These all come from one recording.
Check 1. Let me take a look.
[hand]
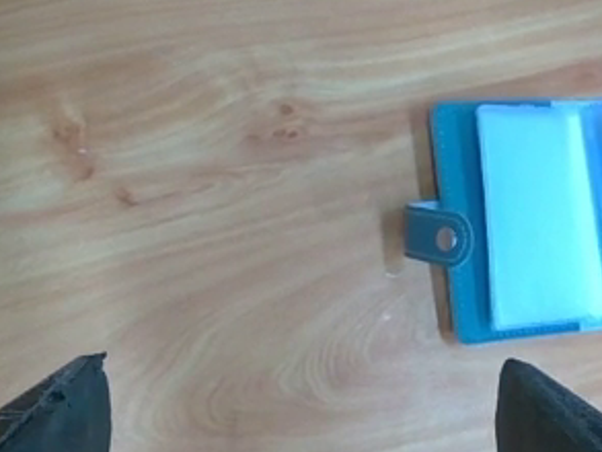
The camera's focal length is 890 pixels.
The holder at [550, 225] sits thirty-eight centimetres from the camera.
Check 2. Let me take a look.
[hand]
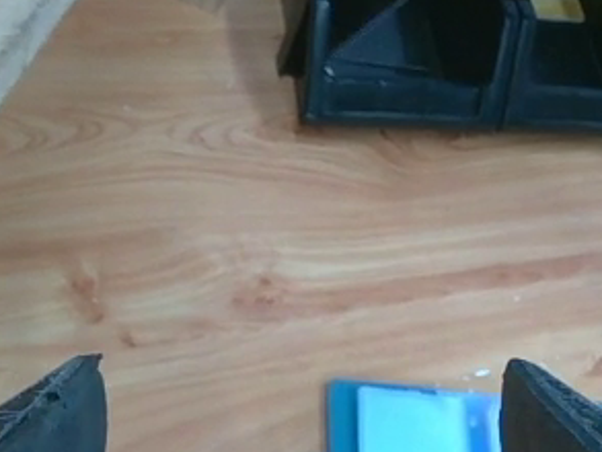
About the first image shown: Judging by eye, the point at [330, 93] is thirty-nine centimetres from the camera.
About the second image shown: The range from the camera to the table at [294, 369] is forty-five centimetres.
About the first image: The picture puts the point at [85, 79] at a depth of thirty-eight centimetres.
